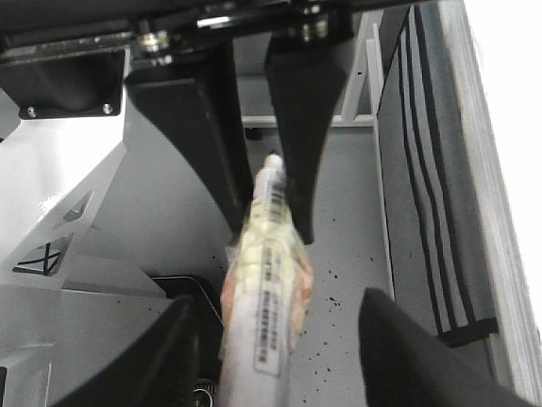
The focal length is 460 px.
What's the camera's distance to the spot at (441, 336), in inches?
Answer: roughly 18.6 inches
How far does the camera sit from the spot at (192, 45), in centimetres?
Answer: roughly 12.2 centimetres
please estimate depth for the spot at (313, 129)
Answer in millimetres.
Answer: roughly 129 millimetres
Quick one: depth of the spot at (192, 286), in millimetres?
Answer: roughly 1011 millimetres
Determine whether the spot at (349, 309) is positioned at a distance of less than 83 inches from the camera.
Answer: yes
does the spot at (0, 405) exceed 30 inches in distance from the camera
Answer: no
